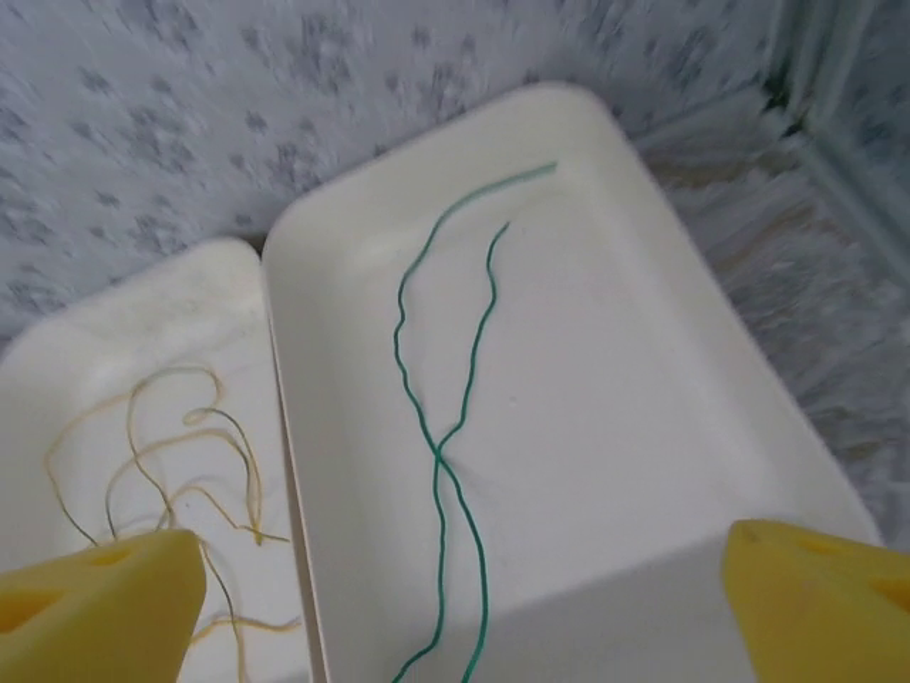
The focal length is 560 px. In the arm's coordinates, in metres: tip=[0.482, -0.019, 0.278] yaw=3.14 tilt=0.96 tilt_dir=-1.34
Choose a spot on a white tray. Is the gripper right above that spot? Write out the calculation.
White tray: at (633, 426)
Spot straight below the gripper: (606, 606)
Offset right in the picture ≈ 0.030 m
Offset up in the picture ≈ 0.100 m
Picture right, in the arm's axes = (cos(yaw), sin(yaw)) = (cos(3.14), sin(3.14)) = (-1.000, 0.002)
Picture up, in the arm's axes = (-sin(yaw), cos(yaw)) = (-0.002, -1.000)
Move = offset right × picture right + offset up × picture up = 0.030 × (-1.000, 0.002) + 0.100 × (-0.002, -1.000) = (-0.030, -0.100) m
New position = tip + move = (0.482, -0.019) + (-0.030, -0.100) = (0.452, -0.119) m
Distance to move = √((-0.030)² + (-0.100)²) = 0.104 m
Lined up (within 0.02 m)? 0.104 ≥ 0.02, so no
